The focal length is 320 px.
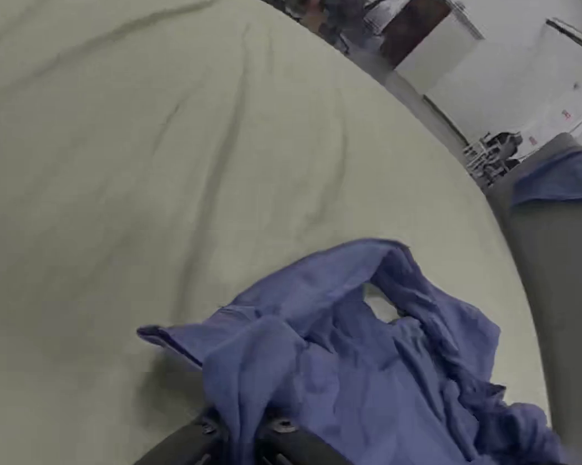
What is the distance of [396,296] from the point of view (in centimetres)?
34.5

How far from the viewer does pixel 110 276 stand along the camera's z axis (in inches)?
6.53

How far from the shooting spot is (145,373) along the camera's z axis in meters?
0.150

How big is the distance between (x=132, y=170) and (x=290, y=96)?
314mm

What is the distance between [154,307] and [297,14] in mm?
4206

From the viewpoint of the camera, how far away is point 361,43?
5.089m

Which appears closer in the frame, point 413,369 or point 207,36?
point 413,369

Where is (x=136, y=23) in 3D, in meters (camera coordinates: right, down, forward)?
(-0.195, -0.298, 0.341)

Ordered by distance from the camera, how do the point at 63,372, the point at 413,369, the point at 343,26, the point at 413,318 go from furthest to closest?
the point at 343,26
the point at 413,318
the point at 413,369
the point at 63,372

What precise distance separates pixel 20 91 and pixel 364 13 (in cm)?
444.9

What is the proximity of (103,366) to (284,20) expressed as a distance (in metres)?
0.998

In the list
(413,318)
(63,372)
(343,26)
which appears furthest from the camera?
(343,26)

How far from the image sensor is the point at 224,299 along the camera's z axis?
20.7cm

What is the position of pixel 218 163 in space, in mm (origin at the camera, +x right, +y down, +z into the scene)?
(-63, -63, 276)

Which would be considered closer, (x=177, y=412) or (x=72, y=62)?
(x=177, y=412)

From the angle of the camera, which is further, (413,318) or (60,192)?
(413,318)

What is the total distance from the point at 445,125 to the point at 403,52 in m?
1.847

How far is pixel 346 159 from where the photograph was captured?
44.2 centimetres

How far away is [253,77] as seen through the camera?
1.391 ft

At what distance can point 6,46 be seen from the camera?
0.642 feet

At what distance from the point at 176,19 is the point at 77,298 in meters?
0.462

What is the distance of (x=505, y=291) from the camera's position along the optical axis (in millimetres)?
706

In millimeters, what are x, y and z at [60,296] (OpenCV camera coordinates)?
(-127, 33, 141)
